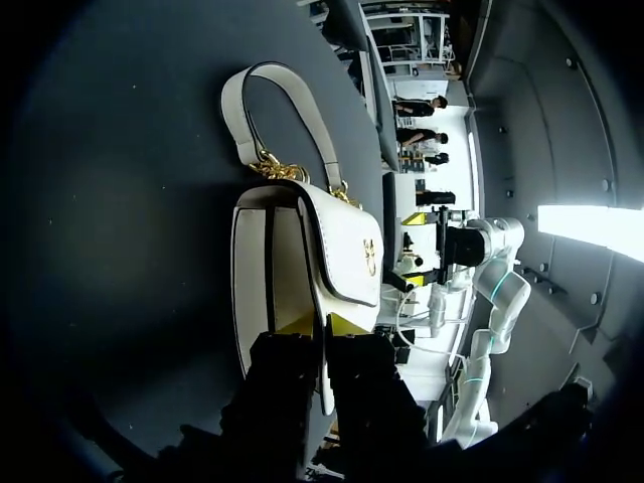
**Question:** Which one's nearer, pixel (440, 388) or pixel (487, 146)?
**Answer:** Pixel (487, 146)

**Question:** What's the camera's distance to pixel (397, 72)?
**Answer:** Roughly 9.5 feet

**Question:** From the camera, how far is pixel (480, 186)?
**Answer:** Roughly 12.3 feet

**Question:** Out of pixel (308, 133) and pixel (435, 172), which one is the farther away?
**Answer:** Pixel (435, 172)

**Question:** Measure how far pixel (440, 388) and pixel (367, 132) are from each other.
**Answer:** Roughly 21.5 feet

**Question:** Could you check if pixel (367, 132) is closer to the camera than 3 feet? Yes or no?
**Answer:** Yes

